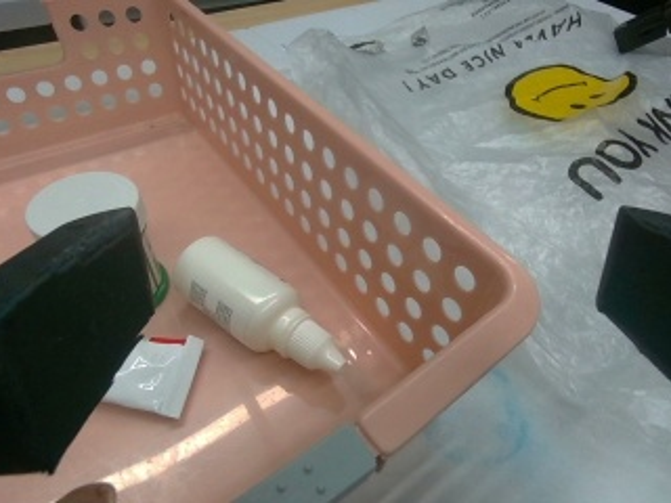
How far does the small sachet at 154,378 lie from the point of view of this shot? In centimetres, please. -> Looks like 17.7 centimetres.
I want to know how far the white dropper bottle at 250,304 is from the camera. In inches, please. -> I'd estimate 7.0 inches.
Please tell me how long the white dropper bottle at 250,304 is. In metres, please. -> Around 0.083 metres long.
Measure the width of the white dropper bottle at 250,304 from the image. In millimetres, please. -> Approximately 30 millimetres.
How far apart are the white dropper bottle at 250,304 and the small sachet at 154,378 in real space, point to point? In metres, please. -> Looks like 0.047 metres.
